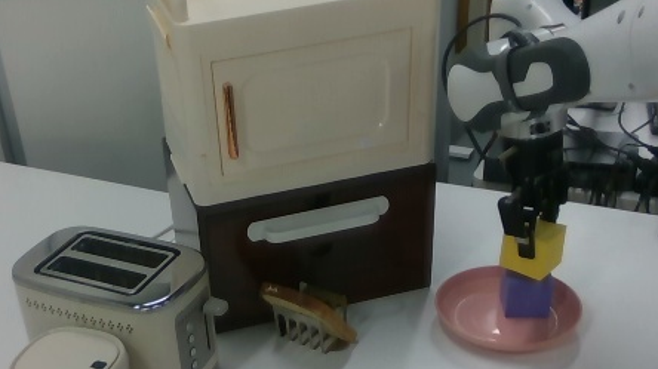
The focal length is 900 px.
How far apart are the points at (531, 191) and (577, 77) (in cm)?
35.9
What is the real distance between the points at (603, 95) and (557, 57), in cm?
5.5
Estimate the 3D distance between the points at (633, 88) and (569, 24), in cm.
23.9
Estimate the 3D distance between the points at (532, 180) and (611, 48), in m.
0.384
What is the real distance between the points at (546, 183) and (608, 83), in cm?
38.9
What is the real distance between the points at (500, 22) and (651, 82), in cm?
33.9
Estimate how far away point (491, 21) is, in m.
1.099
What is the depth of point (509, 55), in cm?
92.5
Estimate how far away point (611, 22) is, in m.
0.807
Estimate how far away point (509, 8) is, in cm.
106.6
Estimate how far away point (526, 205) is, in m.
1.199
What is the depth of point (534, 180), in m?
1.180
